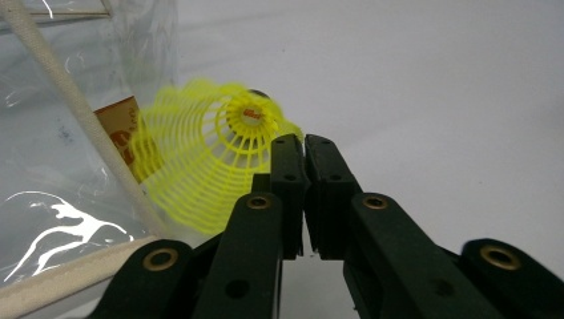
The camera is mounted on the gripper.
**Which object, the spot at pixel (182, 44) or the spot at pixel (474, 117), has more distance to the camera?**
spot at pixel (182, 44)

**Please report the distance between the lens and the spot at pixel (280, 99). Use m.**
0.190

**How far away from the viewer does the spot at pixel (297, 49) sit? Use m.**
0.233

**Depth to the spot at pixel (323, 49), please. Use m.**
0.235

**Depth estimate for the spot at pixel (532, 39), please. Use m.**
0.274

**What's the distance to the spot at pixel (166, 80) from the camera position? Use m.**
0.195

**How far is the spot at pixel (532, 39) to the spot at pixel (166, 80)? Use m.**
0.333

